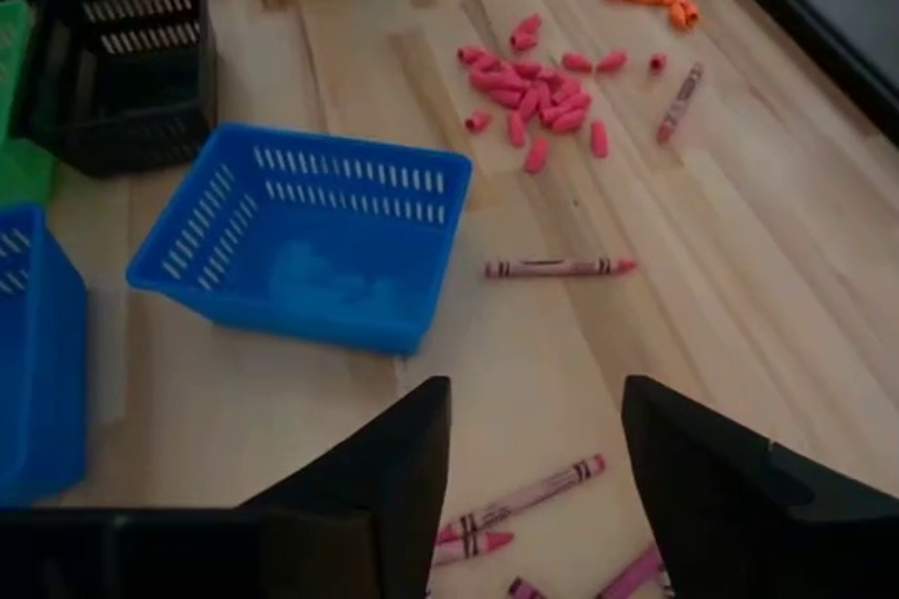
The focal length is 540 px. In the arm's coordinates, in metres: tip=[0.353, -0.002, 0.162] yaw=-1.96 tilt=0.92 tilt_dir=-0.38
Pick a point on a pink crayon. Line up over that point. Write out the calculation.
Pink crayon: pixel (530, 496)
Where the gripper would land: (516, 537)
Error right in the image ≈ 0.006 m
Error up in the image ≈ 0.019 m
Image right, in the arm's axes = (cos(yaw), sin(yaw)) = (cos(-1.96), sin(-1.96)) = (-0.379, -0.925)
Image up, in the arm's axes = (-sin(yaw), cos(yaw)) = (0.925, -0.379)
Move = error right × image right + error up × image up = 0.006 × (-0.379, -0.925) + 0.019 × (0.925, -0.379) = (0.015, -0.013) m
New position = tip + move = (0.353, -0.002) + (0.015, -0.013) = (0.368, -0.015) m
Length of the move = √(0.015² + (-0.013)²) = 0.01985 m
Lined up to begin with (within 0.02 m)? 0.01985 < 0.02, so yes
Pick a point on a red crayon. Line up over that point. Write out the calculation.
Red crayon: pixel (678, 107)
Where the gripper would land: (516, 537)
Error right in the image ≈ 0.125 m
Error up in the image ≈ 0.293 m
Image right, in the arm's axes = (cos(yaw), sin(yaw)) = (cos(-1.96), sin(-1.96)) = (-0.379, -0.925)
Image up, in the arm's axes = (-sin(yaw), cos(yaw)) = (0.925, -0.379)
Move = error right × image right + error up × image up = 0.125 × (-0.379, -0.925) + 0.293 × (0.925, -0.379) = (0.224, -0.227) m
New position = tip + move = (0.353, -0.002) + (0.224, -0.227) = (0.577, -0.229) m
Length of the move = √(0.224² + (-0.227)²) = 0.319 m
Lined up to begin with (within 0.02 m)? 0.319 ≥ 0.02, so no
